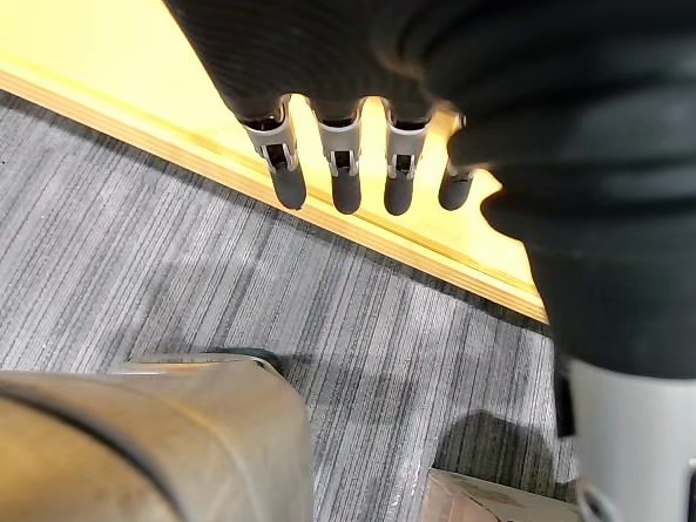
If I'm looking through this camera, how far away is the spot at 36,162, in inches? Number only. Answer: 19.2
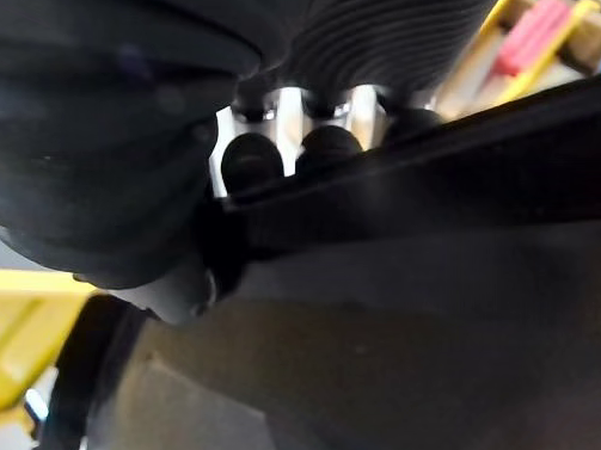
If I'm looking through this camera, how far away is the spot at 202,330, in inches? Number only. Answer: 4.6
